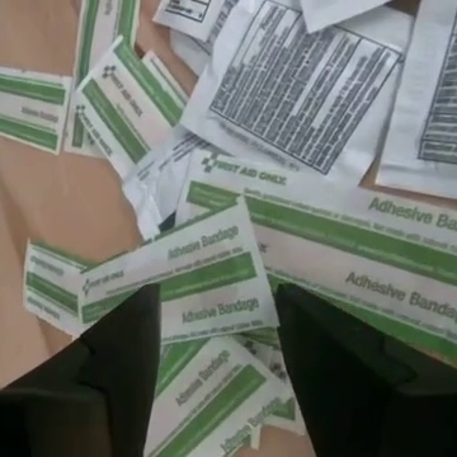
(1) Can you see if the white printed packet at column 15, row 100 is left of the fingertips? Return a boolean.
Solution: true
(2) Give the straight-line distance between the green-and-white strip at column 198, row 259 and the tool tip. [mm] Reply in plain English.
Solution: The gap from the gripper tips to the green-and-white strip at column 198, row 259 is around 26 mm.
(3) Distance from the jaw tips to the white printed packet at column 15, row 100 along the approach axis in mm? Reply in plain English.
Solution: The remaining forward travel before the fingers are even with the white printed packet at column 15, row 100 is 117 mm.
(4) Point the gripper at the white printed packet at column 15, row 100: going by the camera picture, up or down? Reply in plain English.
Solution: For the jaws to point directly at the white printed packet at column 15, row 100, the camera frame direction is up.
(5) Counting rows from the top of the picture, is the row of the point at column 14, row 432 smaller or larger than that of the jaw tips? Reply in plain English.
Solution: The row number is larger for the point at column 14, row 432.
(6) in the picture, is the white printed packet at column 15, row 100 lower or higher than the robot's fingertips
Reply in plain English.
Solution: In the picture, the white printed packet at column 15, row 100 appears higher than the robot's fingertips.
